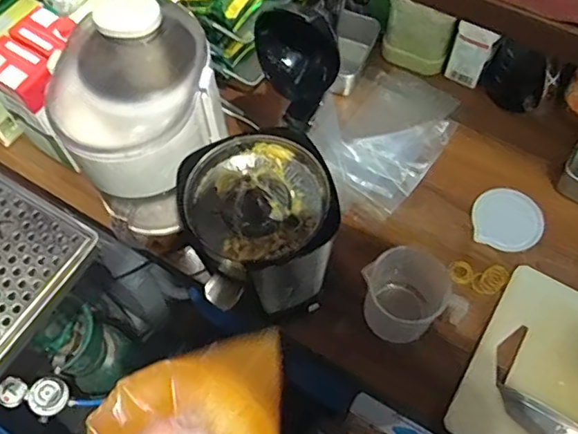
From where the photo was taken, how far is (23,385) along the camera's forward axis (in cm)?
87.8

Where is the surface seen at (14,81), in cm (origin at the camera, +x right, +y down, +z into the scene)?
(-34.8, -17.2, 68.9)

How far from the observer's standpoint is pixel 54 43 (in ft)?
2.305

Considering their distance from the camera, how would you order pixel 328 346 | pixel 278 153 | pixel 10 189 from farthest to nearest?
1. pixel 328 346
2. pixel 278 153
3. pixel 10 189

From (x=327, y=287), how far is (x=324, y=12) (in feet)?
1.202

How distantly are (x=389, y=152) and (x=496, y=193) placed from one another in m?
0.169

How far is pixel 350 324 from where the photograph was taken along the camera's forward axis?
2.402ft

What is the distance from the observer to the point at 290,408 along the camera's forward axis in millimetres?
1427

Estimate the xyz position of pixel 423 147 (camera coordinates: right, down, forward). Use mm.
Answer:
(208, -108, 842)

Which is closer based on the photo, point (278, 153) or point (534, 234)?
point (278, 153)

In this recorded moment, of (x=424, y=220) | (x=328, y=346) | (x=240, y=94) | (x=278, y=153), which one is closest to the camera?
(x=278, y=153)

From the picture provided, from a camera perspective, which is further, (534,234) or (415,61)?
(415,61)

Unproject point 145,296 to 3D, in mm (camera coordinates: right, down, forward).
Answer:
(-332, 185, 1257)

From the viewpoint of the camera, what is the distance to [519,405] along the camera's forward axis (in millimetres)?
668

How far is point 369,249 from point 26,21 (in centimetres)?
56.1

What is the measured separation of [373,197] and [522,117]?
0.279 metres

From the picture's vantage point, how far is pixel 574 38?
51.6cm

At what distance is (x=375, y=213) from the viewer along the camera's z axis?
2.660 feet

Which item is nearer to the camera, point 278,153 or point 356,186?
point 278,153

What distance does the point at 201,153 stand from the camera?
59.3cm

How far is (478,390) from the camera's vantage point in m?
0.679

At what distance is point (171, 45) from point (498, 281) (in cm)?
53.1

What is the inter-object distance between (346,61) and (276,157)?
0.414 m
